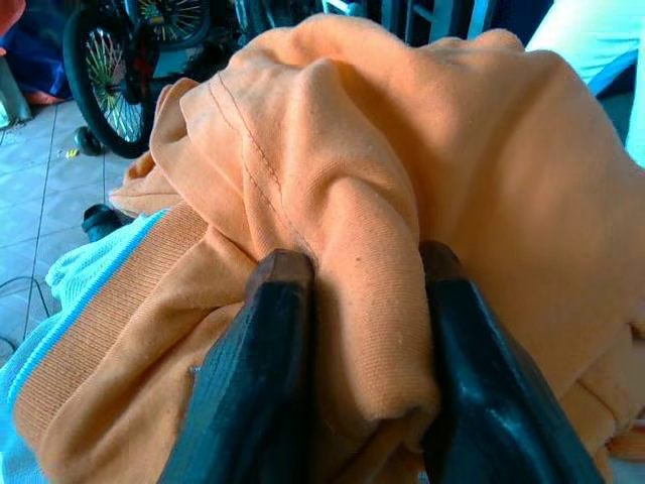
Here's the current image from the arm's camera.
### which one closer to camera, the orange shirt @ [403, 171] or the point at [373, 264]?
The point at [373, 264] is closest.

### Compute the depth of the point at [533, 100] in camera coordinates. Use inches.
I'd estimate 4 in.

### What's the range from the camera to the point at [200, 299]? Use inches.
Around 4 in.

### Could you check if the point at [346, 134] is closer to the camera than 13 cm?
yes

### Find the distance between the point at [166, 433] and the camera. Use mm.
I'd estimate 85 mm.

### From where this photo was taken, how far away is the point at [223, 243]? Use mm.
The camera is 107 mm from the point at [223, 243].

